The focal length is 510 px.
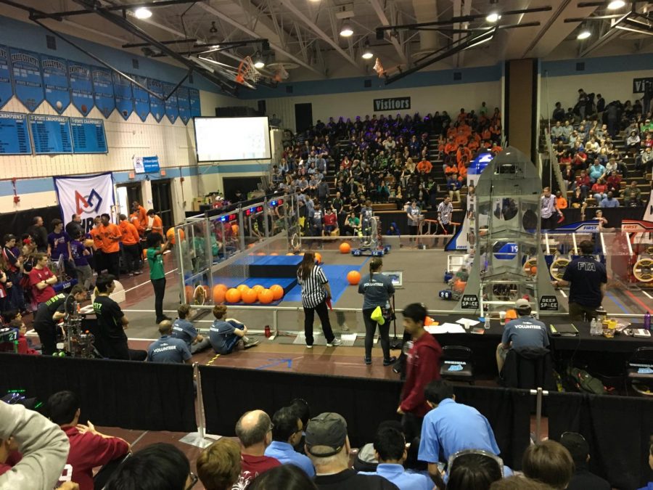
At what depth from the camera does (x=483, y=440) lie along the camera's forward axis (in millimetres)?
3539

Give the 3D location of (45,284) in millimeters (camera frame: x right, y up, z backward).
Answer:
(-5399, -752, -9789)

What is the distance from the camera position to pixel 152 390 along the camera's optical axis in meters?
5.59

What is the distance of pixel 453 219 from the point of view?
18.5 m

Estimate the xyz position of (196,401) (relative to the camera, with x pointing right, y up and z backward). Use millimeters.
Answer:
(-1626, -1947, -6363)

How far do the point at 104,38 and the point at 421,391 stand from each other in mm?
17002

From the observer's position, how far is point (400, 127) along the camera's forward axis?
26.4 meters

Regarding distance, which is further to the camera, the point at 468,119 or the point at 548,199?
the point at 468,119

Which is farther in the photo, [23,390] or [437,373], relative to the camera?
[23,390]

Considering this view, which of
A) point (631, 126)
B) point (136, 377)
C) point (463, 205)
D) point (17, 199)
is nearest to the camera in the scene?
point (136, 377)

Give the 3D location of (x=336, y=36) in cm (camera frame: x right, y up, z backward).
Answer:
(34, 731, -1791)

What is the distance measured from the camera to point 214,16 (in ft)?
57.8

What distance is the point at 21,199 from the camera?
523 inches

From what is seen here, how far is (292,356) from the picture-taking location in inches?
318

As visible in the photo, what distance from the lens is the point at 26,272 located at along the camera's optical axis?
10.6m

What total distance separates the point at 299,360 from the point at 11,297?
6759 millimetres

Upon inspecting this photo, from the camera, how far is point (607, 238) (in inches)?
444

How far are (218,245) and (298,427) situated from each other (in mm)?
7801

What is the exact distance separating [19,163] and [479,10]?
55.0 ft

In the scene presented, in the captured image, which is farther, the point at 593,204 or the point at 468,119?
the point at 468,119

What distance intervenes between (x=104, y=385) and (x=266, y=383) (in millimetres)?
1952

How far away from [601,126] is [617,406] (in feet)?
76.3

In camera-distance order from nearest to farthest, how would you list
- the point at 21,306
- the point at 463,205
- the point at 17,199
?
1. the point at 21,306
2. the point at 17,199
3. the point at 463,205
